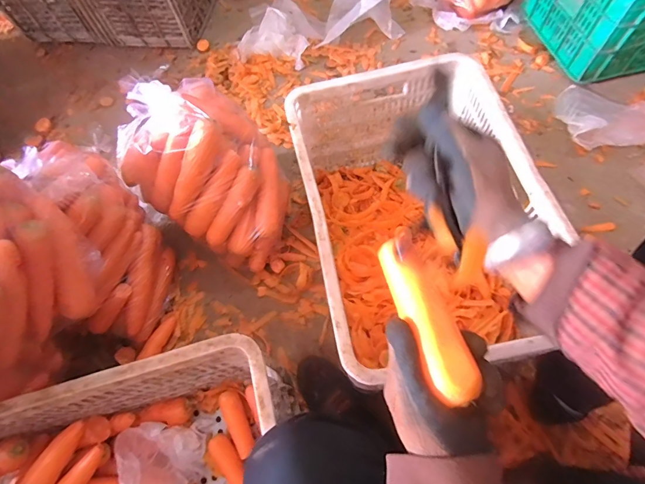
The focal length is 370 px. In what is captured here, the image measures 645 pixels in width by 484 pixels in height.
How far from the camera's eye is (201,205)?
70.9cm

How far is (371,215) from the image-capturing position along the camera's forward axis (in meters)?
0.81

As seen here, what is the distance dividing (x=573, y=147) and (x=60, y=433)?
1.20m

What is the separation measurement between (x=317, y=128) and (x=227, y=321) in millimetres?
443

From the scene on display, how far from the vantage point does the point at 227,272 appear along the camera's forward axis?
818 mm

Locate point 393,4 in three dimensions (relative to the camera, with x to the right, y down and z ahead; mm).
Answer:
(219, -728, 1133)

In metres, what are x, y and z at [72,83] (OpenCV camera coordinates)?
(-0.740, -0.470, 1.096)

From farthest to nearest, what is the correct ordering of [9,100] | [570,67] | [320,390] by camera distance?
[9,100] > [570,67] > [320,390]

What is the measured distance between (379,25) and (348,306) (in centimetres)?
86.1

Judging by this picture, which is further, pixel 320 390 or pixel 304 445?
pixel 320 390

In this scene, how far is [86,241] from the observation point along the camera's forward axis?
539 millimetres

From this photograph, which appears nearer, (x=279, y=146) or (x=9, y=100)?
(x=279, y=146)

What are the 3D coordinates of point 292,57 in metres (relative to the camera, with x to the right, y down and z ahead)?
(-0.086, -0.535, 1.070)

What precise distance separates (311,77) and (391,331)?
3.007 ft

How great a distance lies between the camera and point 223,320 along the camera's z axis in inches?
30.39

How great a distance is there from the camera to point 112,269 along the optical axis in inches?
24.24

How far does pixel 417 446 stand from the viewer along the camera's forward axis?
272 mm

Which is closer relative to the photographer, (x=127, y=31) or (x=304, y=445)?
(x=304, y=445)

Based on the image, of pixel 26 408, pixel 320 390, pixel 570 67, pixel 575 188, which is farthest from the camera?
pixel 570 67

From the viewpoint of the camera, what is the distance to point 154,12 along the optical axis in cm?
102.2

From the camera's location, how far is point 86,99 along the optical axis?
3.503 ft

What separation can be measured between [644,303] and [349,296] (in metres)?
0.48

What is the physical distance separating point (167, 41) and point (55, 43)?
1.283ft
